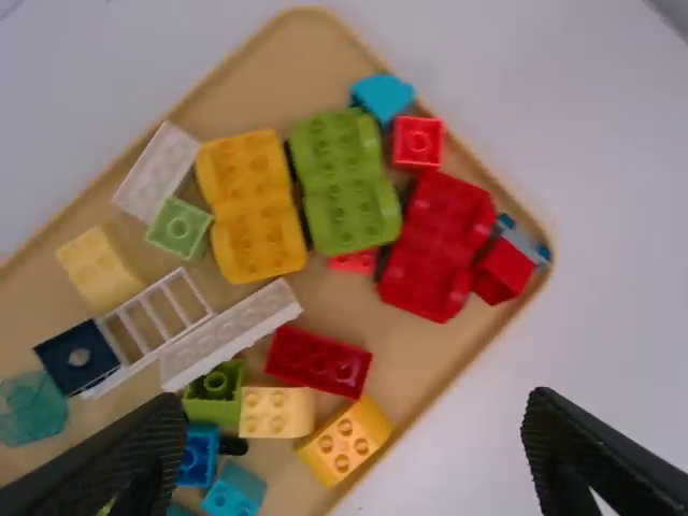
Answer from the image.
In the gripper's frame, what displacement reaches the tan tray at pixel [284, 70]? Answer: left by 50 mm / up by 64 mm / forward by 262 mm
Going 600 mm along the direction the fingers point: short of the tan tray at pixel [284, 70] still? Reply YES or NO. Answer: NO
